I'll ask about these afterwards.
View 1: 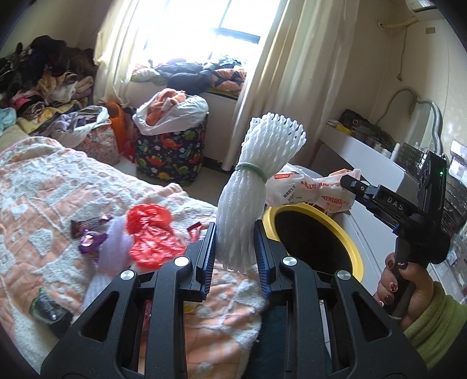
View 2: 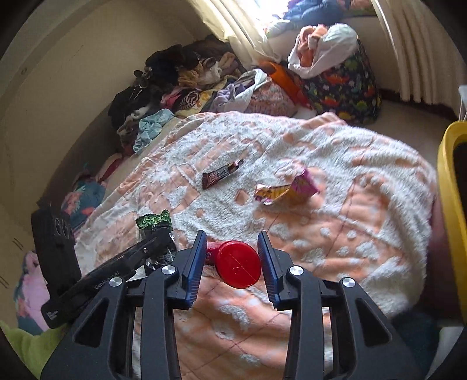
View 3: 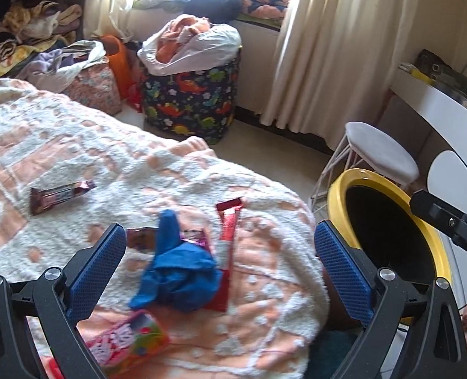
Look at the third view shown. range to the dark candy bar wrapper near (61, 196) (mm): 194
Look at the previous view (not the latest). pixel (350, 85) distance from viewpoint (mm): 670
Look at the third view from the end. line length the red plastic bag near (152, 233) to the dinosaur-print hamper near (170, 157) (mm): 978
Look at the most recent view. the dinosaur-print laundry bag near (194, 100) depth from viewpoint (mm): 1010
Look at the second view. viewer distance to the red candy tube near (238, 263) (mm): 103
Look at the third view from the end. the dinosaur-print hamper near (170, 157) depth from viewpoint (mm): 1098
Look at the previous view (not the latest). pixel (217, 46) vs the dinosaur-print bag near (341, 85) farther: pixel (217, 46)
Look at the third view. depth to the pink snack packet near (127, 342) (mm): 119
